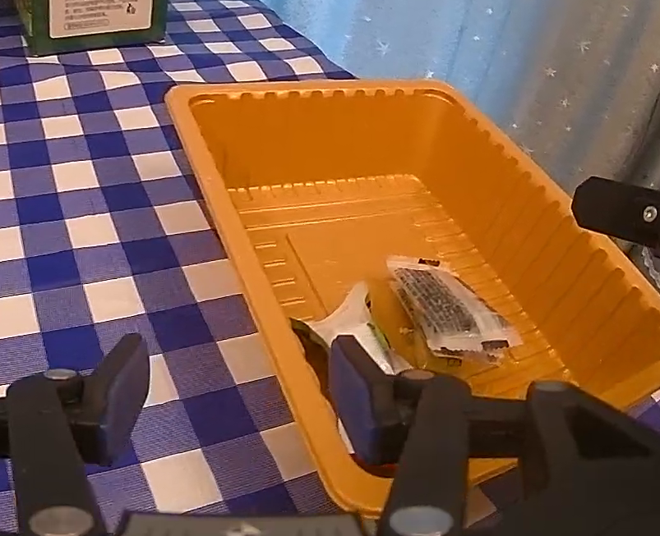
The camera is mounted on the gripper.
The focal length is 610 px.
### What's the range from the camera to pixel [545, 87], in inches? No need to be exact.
That's 44in.

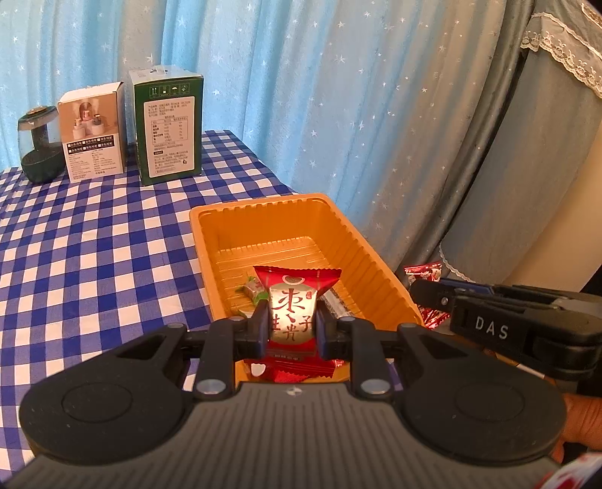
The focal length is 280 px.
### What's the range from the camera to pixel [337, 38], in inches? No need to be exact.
That's 26in.

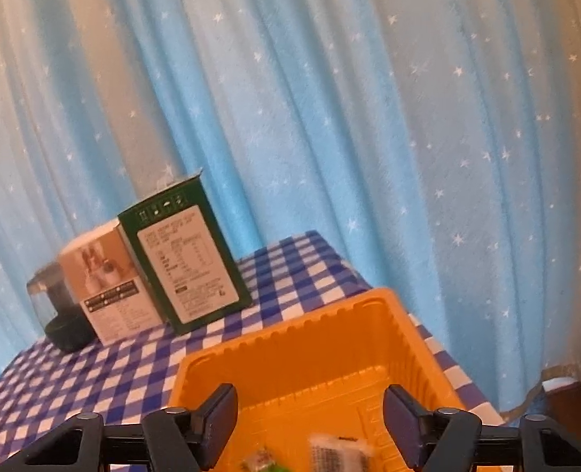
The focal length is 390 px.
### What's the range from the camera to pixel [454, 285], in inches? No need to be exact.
That's 34in.

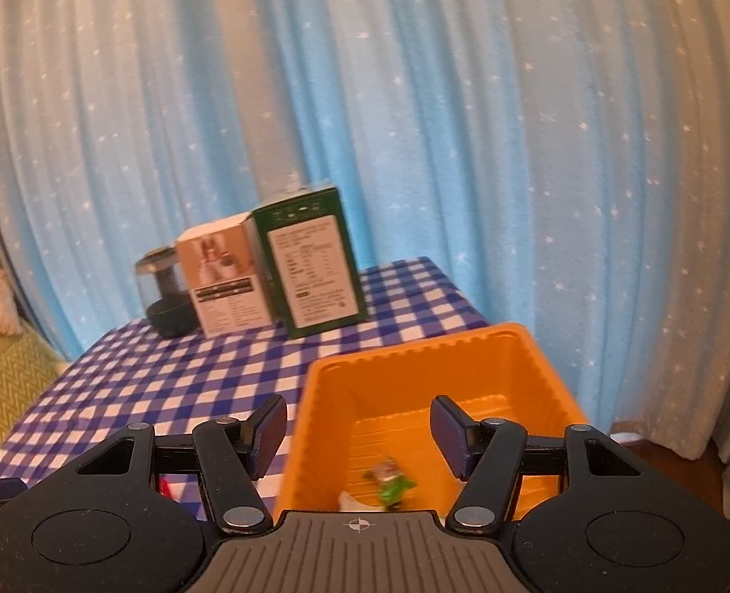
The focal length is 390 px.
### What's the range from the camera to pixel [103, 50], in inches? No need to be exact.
That's 29in.

